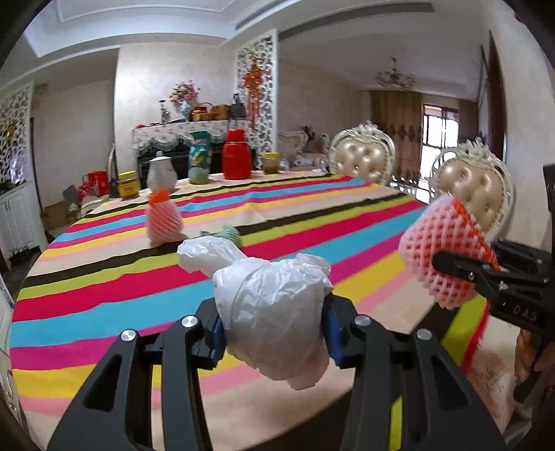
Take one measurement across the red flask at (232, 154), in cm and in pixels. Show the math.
Real size ≈ 12.8 cm
Opposite edges: (222, 154), (250, 154)
Apparent size = 250 - 222 = 28 px
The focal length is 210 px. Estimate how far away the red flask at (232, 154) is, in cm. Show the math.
Distance = focal length · real size / apparent size = 210 · 12.8 / 28 = 96.0 cm
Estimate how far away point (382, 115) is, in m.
4.646
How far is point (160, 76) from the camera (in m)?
1.993
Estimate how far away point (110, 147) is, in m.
2.466
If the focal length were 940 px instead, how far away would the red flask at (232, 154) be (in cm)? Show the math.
Distance = focal length · real size / apparent size = 940 · 12.8 / 28 = 429.7 cm
